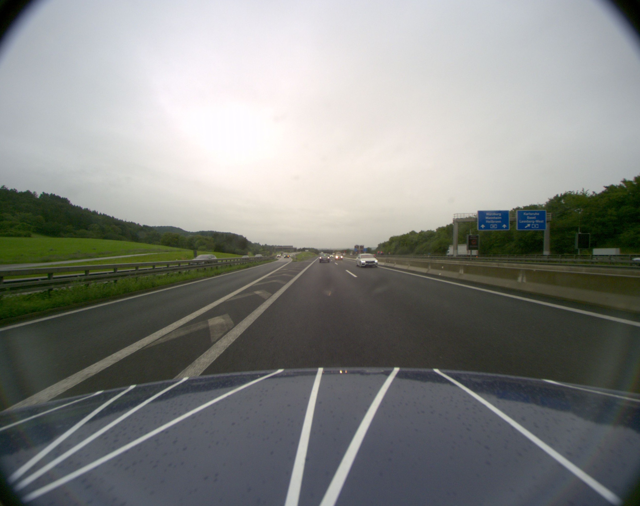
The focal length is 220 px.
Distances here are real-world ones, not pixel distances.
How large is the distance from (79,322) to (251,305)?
4506 millimetres

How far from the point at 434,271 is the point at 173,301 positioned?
1407 centimetres

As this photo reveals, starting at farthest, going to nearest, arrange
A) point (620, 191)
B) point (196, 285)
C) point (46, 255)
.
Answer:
point (46, 255)
point (620, 191)
point (196, 285)

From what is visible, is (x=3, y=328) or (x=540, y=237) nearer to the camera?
(x=3, y=328)

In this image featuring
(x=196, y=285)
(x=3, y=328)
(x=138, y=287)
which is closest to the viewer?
(x=3, y=328)

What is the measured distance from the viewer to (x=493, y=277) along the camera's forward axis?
9.34 m

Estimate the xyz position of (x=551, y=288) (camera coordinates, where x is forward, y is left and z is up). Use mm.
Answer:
(6980, -7165, -1028)

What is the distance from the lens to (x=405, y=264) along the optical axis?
19269 millimetres

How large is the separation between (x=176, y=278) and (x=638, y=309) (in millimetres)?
18571

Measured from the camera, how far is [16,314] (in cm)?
620

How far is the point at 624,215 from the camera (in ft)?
114

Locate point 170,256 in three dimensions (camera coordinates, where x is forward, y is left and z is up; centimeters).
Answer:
(4626, 3104, -13)

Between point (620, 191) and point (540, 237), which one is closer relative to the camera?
point (620, 191)

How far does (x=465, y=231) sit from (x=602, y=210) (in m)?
33.5

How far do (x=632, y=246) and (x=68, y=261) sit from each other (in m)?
82.9

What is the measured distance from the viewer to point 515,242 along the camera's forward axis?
49809 millimetres

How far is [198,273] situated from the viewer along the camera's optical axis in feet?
60.4

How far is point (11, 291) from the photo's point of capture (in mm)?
6723

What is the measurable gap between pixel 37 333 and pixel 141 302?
330cm

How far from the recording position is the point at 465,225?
7098 cm

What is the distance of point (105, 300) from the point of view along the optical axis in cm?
873

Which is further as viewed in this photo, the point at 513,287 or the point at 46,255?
the point at 46,255

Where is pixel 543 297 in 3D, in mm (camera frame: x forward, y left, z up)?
(7097, -7024, -1308)
